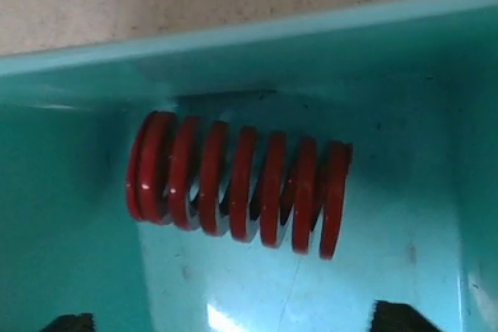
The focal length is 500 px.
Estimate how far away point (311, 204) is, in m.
0.118
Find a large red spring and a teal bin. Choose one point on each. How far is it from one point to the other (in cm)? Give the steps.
Large red spring: pixel (191, 183), depth ~ 12.3 cm
Teal bin: pixel (480, 101), depth ~ 11.7 cm
Difference across the image ~ 7.2 cm
Depth difference = 12.3 - 11.7 = 0.6 cm
Straight-line distance = sqrt(difference across the image**2 + depth difference**2) = sqrt(7.2**2 + 0.6**2) = 7.2 cm
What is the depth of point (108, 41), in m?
0.148
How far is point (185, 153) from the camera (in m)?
0.120
